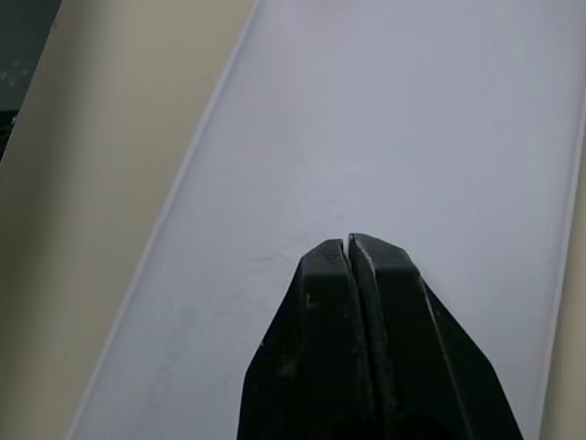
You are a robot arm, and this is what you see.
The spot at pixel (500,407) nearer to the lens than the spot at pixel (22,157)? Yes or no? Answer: Yes
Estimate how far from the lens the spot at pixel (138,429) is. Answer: About 125 millimetres
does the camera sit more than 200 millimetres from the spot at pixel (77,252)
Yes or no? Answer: No
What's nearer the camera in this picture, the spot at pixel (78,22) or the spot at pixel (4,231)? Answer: The spot at pixel (4,231)
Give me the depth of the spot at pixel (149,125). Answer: About 186 millimetres
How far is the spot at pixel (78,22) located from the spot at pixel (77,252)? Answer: About 106 millimetres
